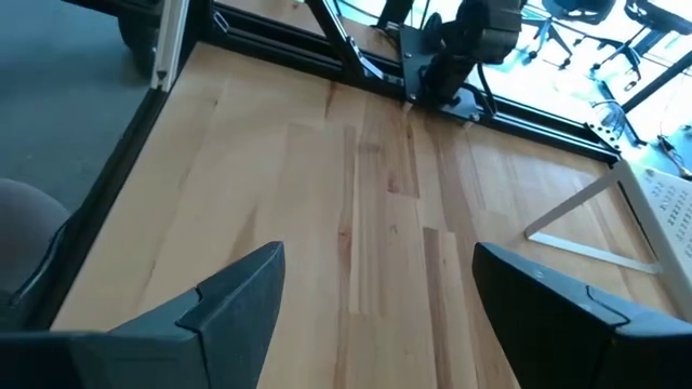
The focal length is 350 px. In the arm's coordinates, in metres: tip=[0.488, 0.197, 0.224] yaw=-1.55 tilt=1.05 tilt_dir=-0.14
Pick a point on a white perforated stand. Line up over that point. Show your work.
White perforated stand: at (656, 190)
Going straight down, the gripper lands at: (290, 387)
Gap right in the image: about 0.318 m
Gap up in the image: about 0.163 m
Image right, in the arm's axes = (cos(yaw), sin(yaw)) = (cos(-1.55), sin(-1.55)) = (0.021, -1.000)
Image up, in the arm's axes = (-sin(yaw), cos(yaw)) = (1.000, 0.021)
Move = gap right * image right + gap up * image up = 0.318 * (0.021, -1.000) + 0.163 * (1.000, 0.021) = (0.170, -0.315) m
Goal = tip + move = (0.488, 0.197) + (0.170, -0.315) = (0.658, -0.118) m
Length of the move = sqrt(0.170^2 + (-0.315)^2) = 0.358 m
Lined up before the move (within 0.02 m)? 0.358 >= 0.02, so no
